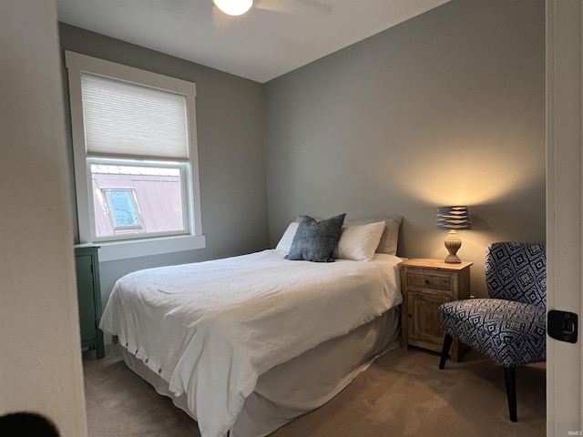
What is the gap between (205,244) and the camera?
3.64 metres

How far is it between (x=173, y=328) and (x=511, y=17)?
10.2ft

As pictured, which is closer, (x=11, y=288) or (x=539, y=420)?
(x=11, y=288)

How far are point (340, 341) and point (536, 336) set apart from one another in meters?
1.10

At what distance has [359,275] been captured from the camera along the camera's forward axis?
2.34 metres

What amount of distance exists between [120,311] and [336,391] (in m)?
1.55

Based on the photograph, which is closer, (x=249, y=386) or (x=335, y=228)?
(x=249, y=386)

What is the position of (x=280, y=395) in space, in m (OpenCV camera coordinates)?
(-0.06, 0.96, 1.78)

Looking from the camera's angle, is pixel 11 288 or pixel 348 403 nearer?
pixel 11 288

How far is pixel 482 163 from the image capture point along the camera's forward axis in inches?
102

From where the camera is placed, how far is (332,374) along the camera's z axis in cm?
208

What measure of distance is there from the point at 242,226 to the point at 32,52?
3.68 meters

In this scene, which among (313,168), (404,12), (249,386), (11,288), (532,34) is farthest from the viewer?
(313,168)

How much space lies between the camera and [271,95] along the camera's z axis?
4137 millimetres

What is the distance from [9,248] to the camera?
1.09 feet

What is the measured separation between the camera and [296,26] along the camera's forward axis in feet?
9.51

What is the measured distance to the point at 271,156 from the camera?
420 cm

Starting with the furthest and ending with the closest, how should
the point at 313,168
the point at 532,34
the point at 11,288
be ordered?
1. the point at 313,168
2. the point at 532,34
3. the point at 11,288

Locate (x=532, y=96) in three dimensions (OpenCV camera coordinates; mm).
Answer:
(1723, -870, 2340)

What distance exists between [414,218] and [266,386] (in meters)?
2.00

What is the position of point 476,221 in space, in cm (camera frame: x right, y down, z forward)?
(149, 3, 264)

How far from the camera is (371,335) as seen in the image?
2.43 meters

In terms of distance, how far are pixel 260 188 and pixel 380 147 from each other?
1648 millimetres
